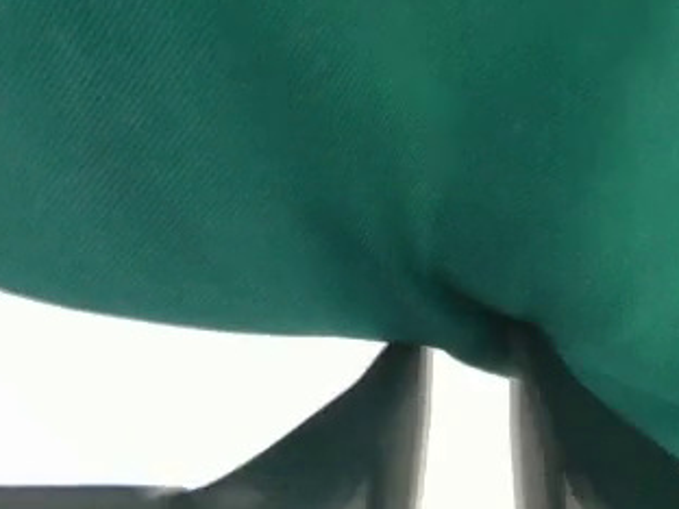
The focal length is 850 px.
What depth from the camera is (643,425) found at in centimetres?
14.7

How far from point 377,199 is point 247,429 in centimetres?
10.8

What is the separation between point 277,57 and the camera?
10.9 cm

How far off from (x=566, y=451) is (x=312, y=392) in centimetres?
12.2

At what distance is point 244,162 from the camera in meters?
0.12

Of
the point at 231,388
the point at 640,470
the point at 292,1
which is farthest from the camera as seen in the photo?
the point at 231,388

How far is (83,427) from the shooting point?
209 millimetres

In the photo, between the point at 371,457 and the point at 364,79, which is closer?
the point at 371,457

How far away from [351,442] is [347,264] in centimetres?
3.8

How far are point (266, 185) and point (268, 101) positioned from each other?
0.01 m

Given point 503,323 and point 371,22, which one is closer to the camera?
point 371,22

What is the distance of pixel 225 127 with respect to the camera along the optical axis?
0.11m

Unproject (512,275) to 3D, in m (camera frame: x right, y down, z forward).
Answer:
(0.026, 0.003, 0.124)

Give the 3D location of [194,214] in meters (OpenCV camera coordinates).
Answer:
(-0.019, -0.006, 0.119)

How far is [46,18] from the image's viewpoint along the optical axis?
0.11 meters

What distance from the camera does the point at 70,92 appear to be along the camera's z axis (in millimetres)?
110

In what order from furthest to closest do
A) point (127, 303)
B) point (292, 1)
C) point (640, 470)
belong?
point (127, 303)
point (292, 1)
point (640, 470)

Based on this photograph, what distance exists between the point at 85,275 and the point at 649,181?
8.0 cm

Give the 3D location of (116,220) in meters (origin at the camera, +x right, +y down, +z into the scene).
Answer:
(-0.029, -0.005, 0.119)

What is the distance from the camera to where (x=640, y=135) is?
0.365ft

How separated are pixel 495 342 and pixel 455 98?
0.147ft

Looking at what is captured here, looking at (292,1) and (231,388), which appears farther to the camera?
(231,388)

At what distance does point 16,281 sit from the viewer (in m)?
0.12
